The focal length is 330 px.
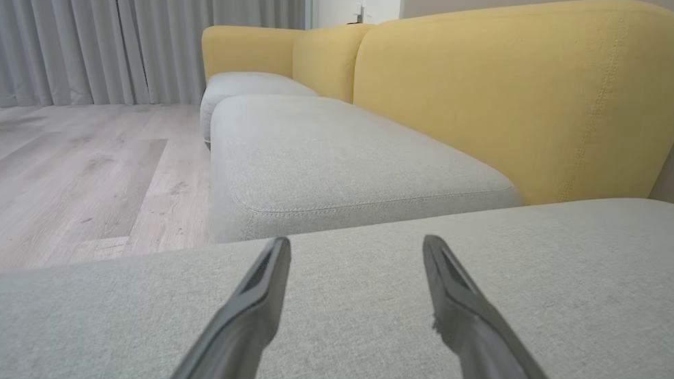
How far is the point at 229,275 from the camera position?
26.4 cm

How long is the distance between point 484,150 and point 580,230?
46.7 cm

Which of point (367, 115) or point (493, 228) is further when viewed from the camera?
point (367, 115)

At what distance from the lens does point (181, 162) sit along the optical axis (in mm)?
1706

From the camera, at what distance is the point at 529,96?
67.3cm

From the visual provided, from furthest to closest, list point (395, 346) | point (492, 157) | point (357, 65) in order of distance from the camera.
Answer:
point (357, 65)
point (492, 157)
point (395, 346)

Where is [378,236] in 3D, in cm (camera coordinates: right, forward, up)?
(4.3, 33.8, -4.8)

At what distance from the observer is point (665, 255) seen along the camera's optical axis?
0.303m

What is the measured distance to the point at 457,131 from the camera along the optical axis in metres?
0.883

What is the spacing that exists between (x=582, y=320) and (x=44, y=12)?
12.786ft

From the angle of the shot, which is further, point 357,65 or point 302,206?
point 357,65

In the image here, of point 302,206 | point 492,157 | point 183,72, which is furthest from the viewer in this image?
point 183,72

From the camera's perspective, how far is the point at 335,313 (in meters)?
0.218

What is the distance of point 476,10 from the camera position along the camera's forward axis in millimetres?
896

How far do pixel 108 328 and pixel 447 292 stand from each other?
223mm

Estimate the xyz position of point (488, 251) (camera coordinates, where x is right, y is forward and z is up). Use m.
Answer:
(0.143, 0.302, -0.058)

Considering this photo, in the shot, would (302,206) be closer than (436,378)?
No

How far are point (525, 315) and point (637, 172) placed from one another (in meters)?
0.638

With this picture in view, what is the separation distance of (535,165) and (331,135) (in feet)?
1.401

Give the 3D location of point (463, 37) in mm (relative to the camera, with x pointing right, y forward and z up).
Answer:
(324, 866, 387)

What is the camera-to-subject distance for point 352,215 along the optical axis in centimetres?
50.7

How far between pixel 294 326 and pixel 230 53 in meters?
2.820

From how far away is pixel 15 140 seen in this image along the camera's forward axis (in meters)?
1.953
